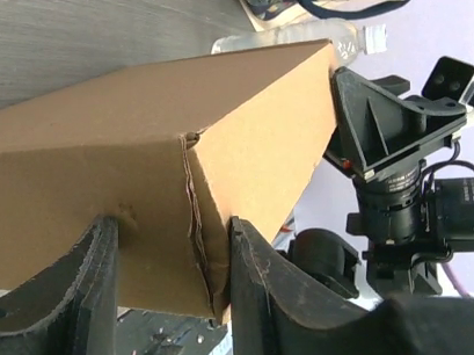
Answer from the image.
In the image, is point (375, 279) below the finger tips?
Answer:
yes
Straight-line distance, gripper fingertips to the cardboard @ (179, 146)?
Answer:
33mm
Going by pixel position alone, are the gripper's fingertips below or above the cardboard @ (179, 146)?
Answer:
below
